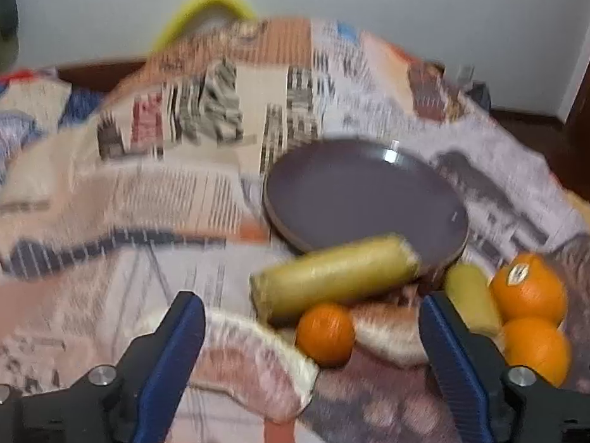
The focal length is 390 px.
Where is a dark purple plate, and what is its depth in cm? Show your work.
Position in the image: (332, 191)
Endpoints: (264, 184), (467, 217)
Size in pixels = √((467 - 264)² + (217 - 184)²) = 206 px
Actual size ≈ 19.6 cm
Depth = focal length · actual size / size in pixels = 390 · 19.6 / 206 = 37.1 cm
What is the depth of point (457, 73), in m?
1.864
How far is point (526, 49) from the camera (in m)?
1.831
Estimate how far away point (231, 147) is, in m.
0.422
